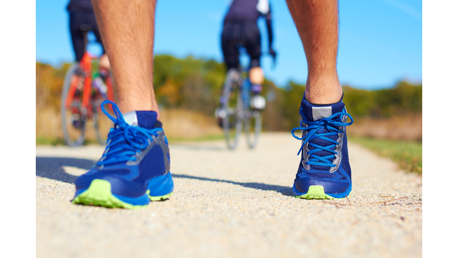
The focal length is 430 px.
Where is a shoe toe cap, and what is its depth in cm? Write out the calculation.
Position in the image: (114, 183)
Endpoints: (77, 178), (145, 190)
Span in the image = sqrt((145 - 77)^2 + (190 - 178)^2) = 69 px
Actual span: about 10.3 cm
Depth = focal length * actual span / span in the image = 430 * 10.3 / 69 = 64.2 cm
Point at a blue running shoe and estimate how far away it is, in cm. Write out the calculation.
Position in the image: (128, 163)
Endpoints: (105, 206), (155, 113)
Span in the image = sqrt((155 - 105)^2 + (206 - 113)^2) = 106 px
Actual span: about 17.0 cm
Depth = focal length * actual span / span in the image = 430 * 17.0 / 106 = 69.0 cm
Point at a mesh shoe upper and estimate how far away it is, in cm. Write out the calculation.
Position in the image: (324, 148)
Endpoints: (322, 105), (326, 192)
Span in the image = sqrt((326 - 322)^2 + (192 - 105)^2) = 87 px
Actual span: about 16.3 cm
Depth = focal length * actual span / span in the image = 430 * 16.3 / 87 = 80.6 cm
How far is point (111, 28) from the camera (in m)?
0.752
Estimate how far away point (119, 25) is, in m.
0.751
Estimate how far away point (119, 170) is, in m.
0.659
